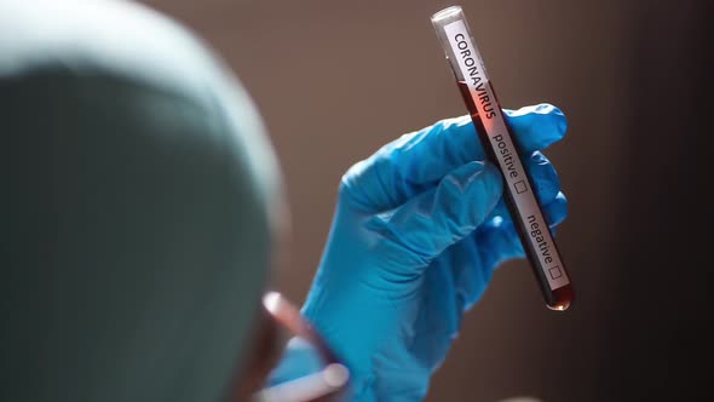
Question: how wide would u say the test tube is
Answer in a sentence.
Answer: I'd put it at 1.2 centimetres.

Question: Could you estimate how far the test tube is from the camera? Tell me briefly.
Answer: Depth: 56.1 centimetres.

